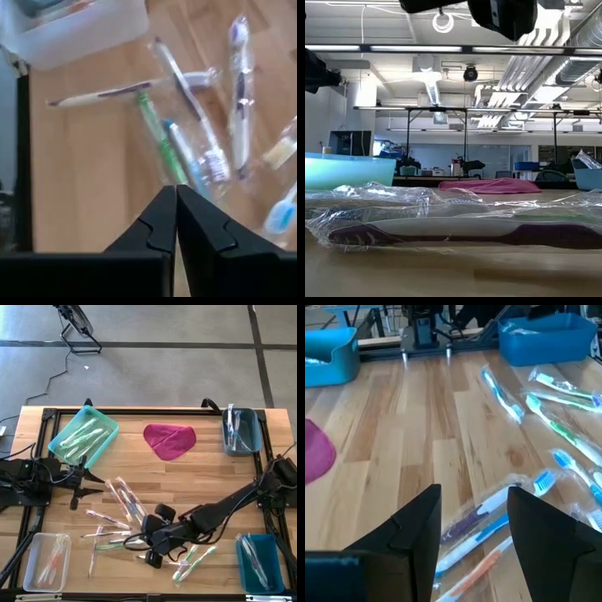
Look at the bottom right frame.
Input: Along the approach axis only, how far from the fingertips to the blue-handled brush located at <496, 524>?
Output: About 5.3 in
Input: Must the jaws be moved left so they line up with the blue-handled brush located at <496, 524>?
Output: No
